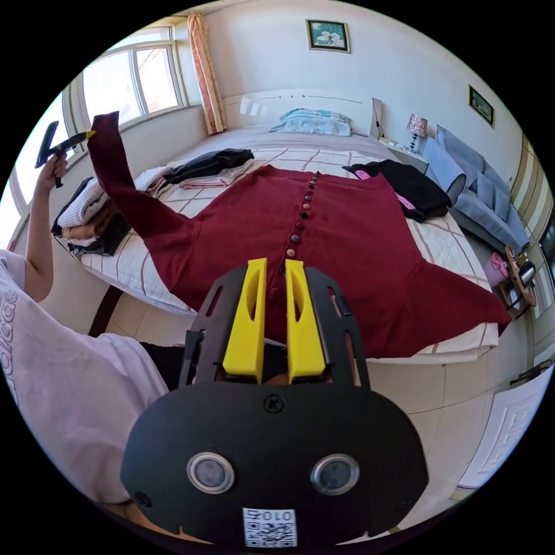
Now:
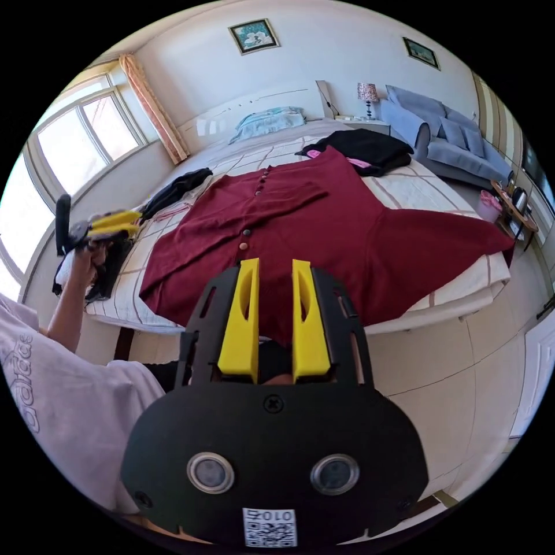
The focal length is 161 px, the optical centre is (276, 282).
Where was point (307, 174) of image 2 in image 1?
[356, 195]
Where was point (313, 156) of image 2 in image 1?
[361, 178]
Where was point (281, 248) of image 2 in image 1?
[329, 267]
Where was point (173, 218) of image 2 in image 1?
[203, 191]
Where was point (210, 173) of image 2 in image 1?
[251, 157]
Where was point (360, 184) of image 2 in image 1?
[404, 226]
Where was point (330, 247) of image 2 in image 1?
[374, 281]
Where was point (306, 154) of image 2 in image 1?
[355, 172]
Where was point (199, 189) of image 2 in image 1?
[239, 170]
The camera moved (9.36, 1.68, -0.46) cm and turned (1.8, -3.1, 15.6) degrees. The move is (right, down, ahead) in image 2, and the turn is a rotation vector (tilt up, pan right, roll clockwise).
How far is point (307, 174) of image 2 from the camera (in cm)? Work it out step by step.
Match in image 1: (356, 195)
Lens distortion: too large to triangulate
Estimated depth ≈ 41.5 cm
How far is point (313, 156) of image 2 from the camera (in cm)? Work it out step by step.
Match in image 1: (361, 178)
Lens distortion: too large to triangulate
Estimated depth ≈ 49.1 cm
